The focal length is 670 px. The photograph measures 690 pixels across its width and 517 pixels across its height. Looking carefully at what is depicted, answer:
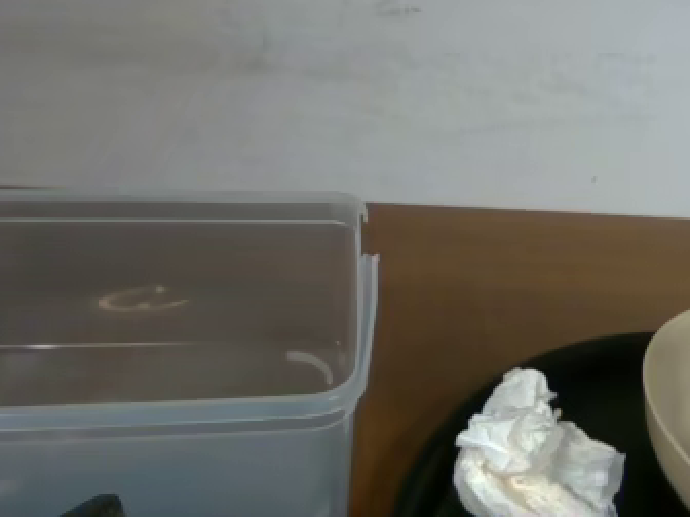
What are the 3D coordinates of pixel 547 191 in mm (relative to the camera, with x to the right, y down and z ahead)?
(190, -63, 608)

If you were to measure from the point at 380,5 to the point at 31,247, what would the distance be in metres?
0.325

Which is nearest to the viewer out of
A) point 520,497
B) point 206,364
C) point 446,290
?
point 520,497

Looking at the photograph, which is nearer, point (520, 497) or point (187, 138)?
point (520, 497)

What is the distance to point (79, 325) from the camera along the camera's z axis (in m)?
0.424

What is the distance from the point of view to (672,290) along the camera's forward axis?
481 mm

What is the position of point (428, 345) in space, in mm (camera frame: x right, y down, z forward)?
(55, 57, 431)

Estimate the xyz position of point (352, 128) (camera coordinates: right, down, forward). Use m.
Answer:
(0.009, -0.116, 0.610)

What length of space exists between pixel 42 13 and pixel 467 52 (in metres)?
0.350

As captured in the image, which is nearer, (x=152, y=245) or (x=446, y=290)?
(x=152, y=245)

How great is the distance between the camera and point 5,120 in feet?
2.150

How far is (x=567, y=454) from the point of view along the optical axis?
290 mm

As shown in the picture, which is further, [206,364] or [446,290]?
[446,290]

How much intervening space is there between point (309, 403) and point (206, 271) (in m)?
0.194

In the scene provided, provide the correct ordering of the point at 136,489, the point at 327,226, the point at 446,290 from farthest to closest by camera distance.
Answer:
the point at 446,290
the point at 327,226
the point at 136,489

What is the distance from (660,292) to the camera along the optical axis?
48.1 centimetres

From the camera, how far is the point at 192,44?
1.961 ft

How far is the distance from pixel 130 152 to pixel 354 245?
1.196 feet

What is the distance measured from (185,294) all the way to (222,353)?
42mm

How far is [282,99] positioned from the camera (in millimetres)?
608

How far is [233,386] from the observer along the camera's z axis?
395 millimetres

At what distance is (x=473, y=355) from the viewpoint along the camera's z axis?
1.376ft

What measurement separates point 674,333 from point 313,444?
22.1 centimetres
